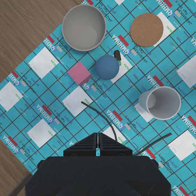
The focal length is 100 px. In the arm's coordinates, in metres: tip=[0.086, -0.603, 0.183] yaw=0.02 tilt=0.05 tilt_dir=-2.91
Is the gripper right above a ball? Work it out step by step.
Ball: at (107, 67)
Going straight down, the gripper lands at: (100, 110)
Error right in the picture ≈ 0.017 m
Error up in the picture ≈ 0.118 m
Picture right, in the arm's axes = (cos(yaw), sin(yaw)) = (cos(0.02), sin(0.02)) = (1.000, 0.020)
Picture up, in the arm's axes = (-sin(yaw), cos(yaw)) = (-0.020, 1.000)
Move = error right · picture right + error up · picture up = 0.017 · (1.000, 0.020) + 0.118 · (-0.020, 1.000) = (0.015, 0.118) m
Goal = tip + move = (0.086, -0.603) + (0.015, 0.118) = (0.101, -0.485) m
Length of the move = √(0.015² + 0.118²) = 0.119 m
Lined up (within 0.02 m)? 0.119 ≥ 0.02, so no
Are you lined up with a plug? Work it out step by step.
Plug: at (117, 56)
Going straight down, the gripper lands at: (100, 110)
Error right in the picture ≈ 0.050 m
Error up in the picture ≈ 0.163 m
Picture right, in the arm's axes = (cos(yaw), sin(yaw)) = (cos(0.02), sin(0.02)) = (1.000, 0.020)
Picture up, in the arm's axes = (-sin(yaw), cos(yaw)) = (-0.020, 1.000)
Move = error right · picture right + error up · picture up = 0.050 · (1.000, 0.020) + 0.163 · (-0.020, 1.000) = (0.047, 0.164) m
Goal = tip + move = (0.086, -0.603) + (0.047, 0.164) = (0.133, -0.439) m
Length of the move = √(0.047² + 0.164²) = 0.171 m
Lined up (within 0.02 m)? 0.171 ≥ 0.02, so no
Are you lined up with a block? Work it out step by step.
Block: at (79, 74)
Going straight down, the gripper lands at: (100, 110)
Error right in the picture ≈ -0.055 m
Error up in the picture ≈ 0.107 m
Picture right, in the arm's axes = (cos(yaw), sin(yaw)) = (cos(0.02), sin(0.02)) = (1.000, 0.020)
Picture up, in the arm's axes = (-sin(yaw), cos(yaw)) = (-0.020, 1.000)
Move = error right · picture right + error up · picture up = -0.055 · (1.000, 0.020) + 0.107 · (-0.020, 1.000) = (-0.057, 0.106) m
Goal = tip + move = (0.086, -0.603) + (-0.057, 0.106) = (0.029, -0.497) m
Length of the move = √((-0.057)² + 0.106²) = 0.120 m
Lined up (within 0.02 m)? 0.120 ≥ 0.02, so no
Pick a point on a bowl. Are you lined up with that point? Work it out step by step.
Bowl: at (84, 27)
Going straight down, the gripper lands at: (100, 110)
Error right in the picture ≈ -0.050 m
Error up in the picture ≈ 0.253 m
Picture right, in the arm's axes = (cos(yaw), sin(yaw)) = (cos(0.02), sin(0.02)) = (1.000, 0.020)
Picture up, in the arm's axes = (-sin(yaw), cos(yaw)) = (-0.020, 1.000)
Move = error right · picture right + error up · picture up = -0.050 · (1.000, 0.020) + 0.253 · (-0.020, 1.000) = (-0.055, 0.252) m
Goal = tip + move = (0.086, -0.603) + (-0.055, 0.252) = (0.031, -0.351) m
Length of the move = √((-0.055)² + 0.252²) = 0.258 m
Lined up (within 0.02 m)? 0.258 ≥ 0.02, so no
